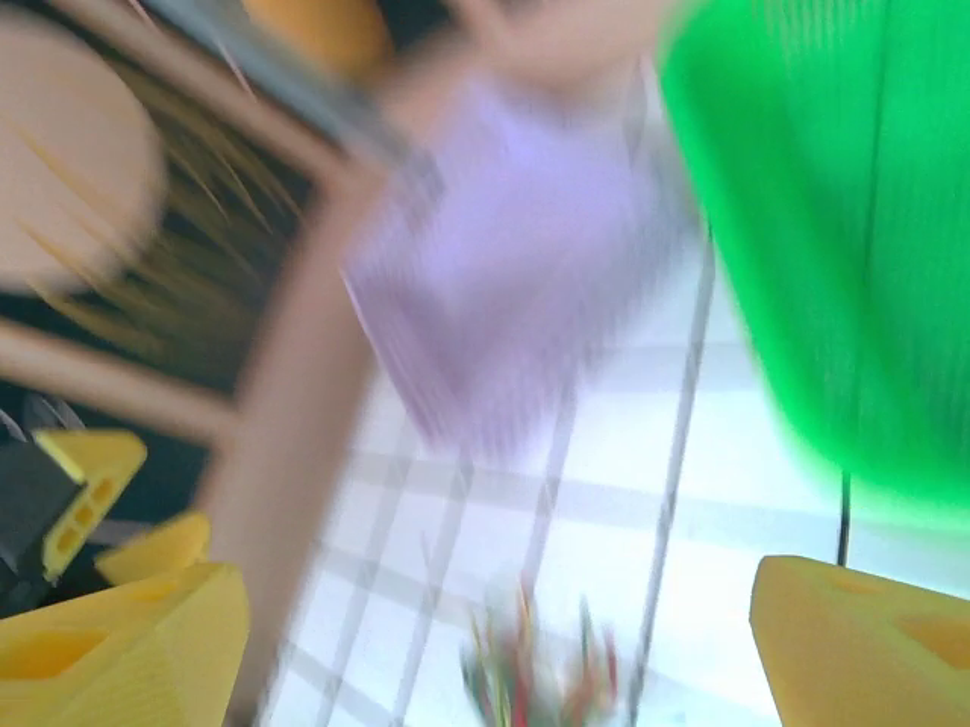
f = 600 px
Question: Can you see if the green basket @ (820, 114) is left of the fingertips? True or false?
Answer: False

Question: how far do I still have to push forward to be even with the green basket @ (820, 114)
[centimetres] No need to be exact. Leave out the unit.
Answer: 38

